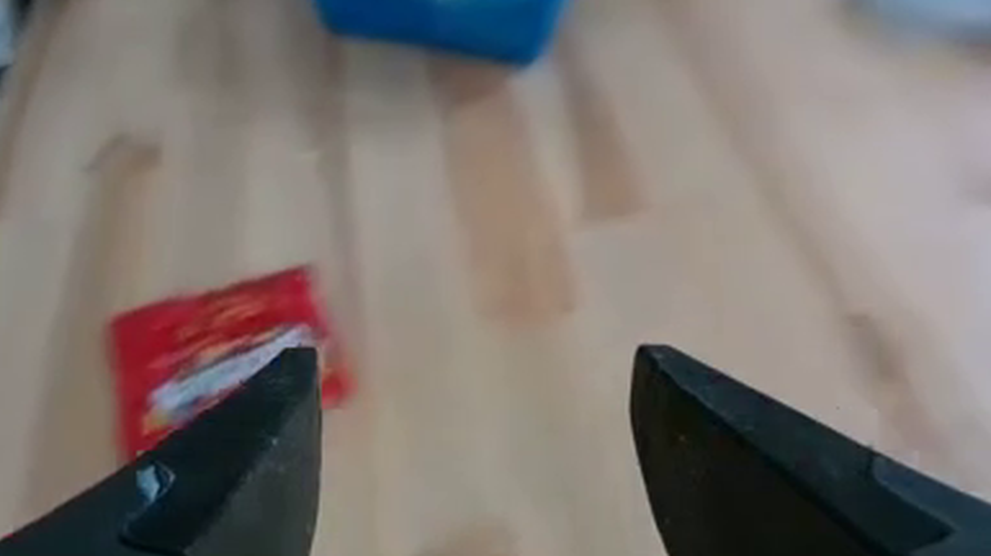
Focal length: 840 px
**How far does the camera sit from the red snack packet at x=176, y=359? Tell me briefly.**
Around 31.7cm.

